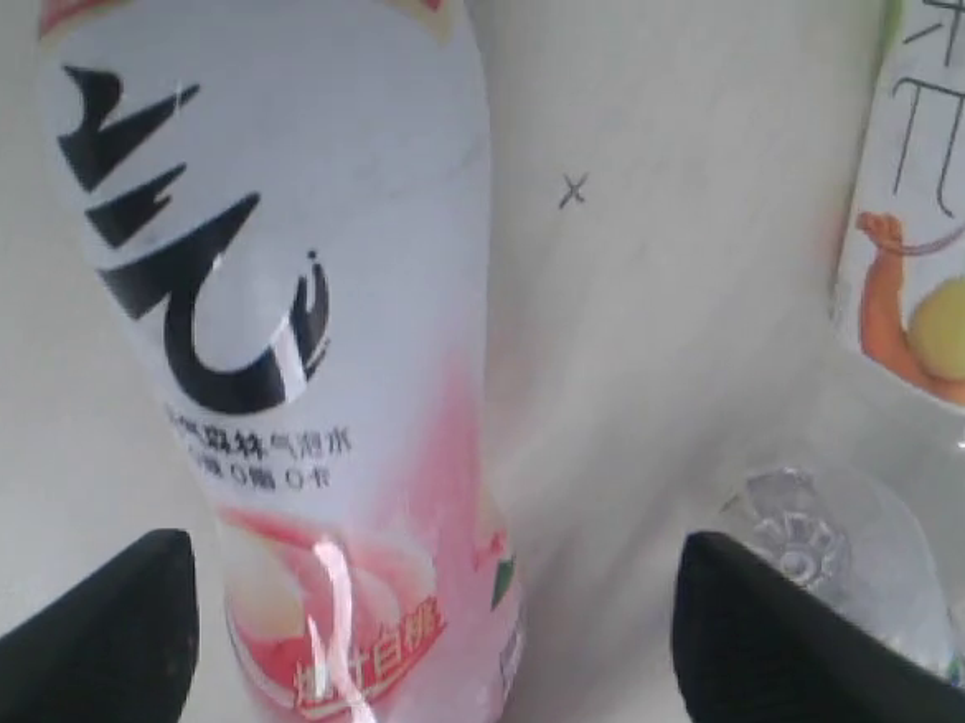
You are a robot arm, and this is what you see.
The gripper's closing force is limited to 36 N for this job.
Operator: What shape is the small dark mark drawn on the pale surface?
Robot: A small cross, like an X.
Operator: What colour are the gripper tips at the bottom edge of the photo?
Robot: The gripper tips are black.
Operator: How much does the wrist need to advance for the fingertips to be even with the pink-labelled bottle at (291, 330) (centimeters)?
Robot: 0.8
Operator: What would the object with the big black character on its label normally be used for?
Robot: It is normally used to hold a drink.
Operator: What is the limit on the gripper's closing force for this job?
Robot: The closing force is limited to 36 N.
Operator: Is the gripper currently to the right of the pink-labelled bottle at (291, 330), so that it must move left? True or false?
Robot: true
